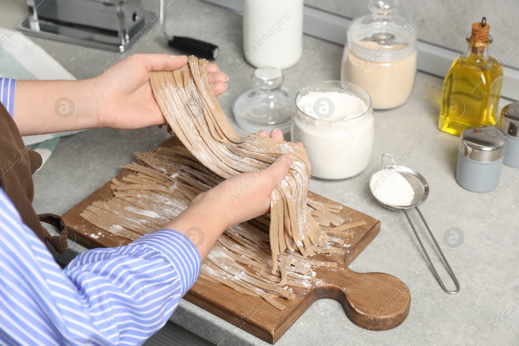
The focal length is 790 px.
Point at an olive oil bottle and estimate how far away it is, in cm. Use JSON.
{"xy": [472, 85], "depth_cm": 93.4}
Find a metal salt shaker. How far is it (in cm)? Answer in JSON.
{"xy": [480, 158], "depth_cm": 88.3}
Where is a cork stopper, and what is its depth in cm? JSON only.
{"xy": [479, 36], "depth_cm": 90.3}
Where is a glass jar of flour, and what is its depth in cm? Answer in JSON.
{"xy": [334, 128], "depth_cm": 88.4}
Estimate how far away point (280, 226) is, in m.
0.800
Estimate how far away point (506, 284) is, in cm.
81.4
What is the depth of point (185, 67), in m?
0.885
